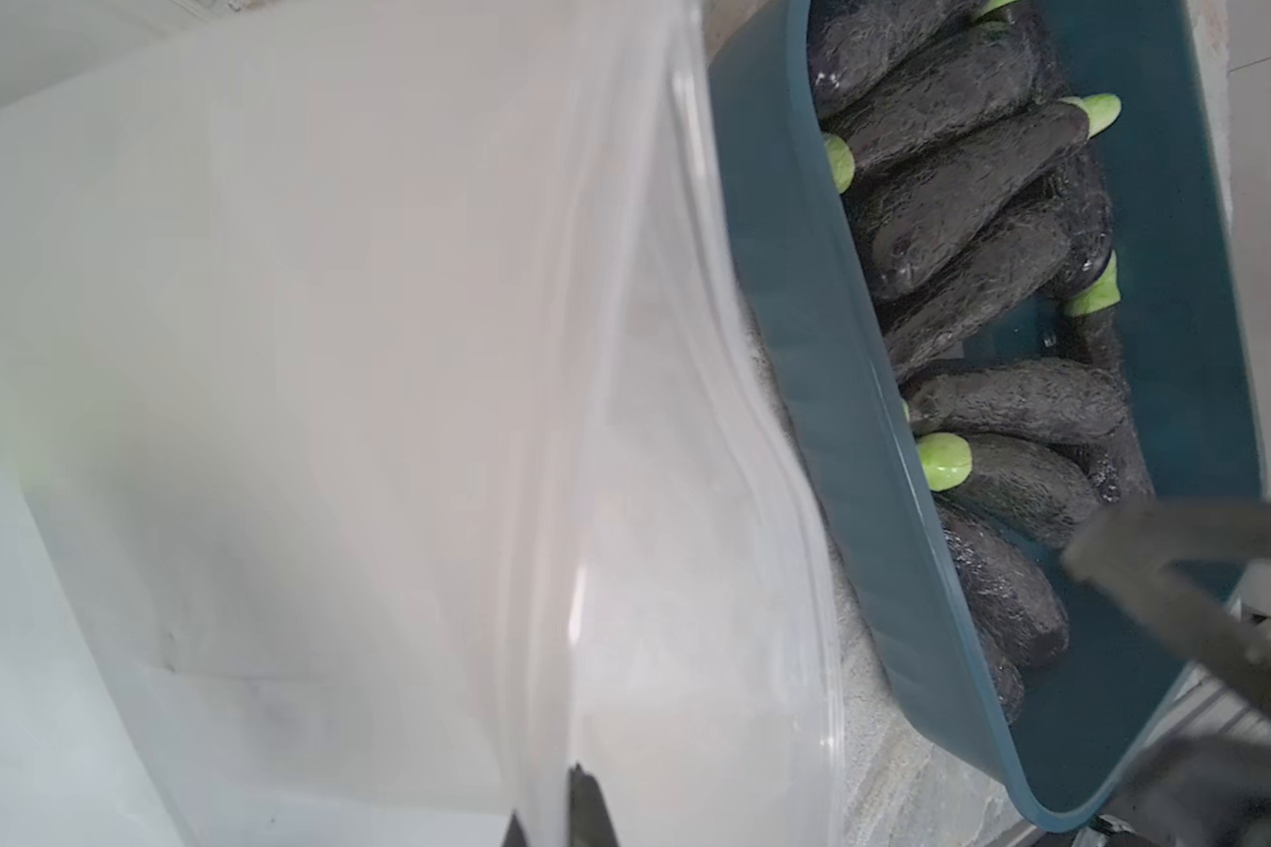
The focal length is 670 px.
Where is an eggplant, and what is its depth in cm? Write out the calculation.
Location: (1050, 401)
Edge pixels: (1016, 362), (1016, 436)
Size in pixels = 436 - 362 = 74 px
Real size ≈ 3.4 cm
Distance = focal length × real size / size in pixels = 670 × 3.4 / 74 = 30.8 cm
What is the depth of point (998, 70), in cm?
30.8
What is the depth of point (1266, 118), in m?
0.495
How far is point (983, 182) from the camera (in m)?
0.302
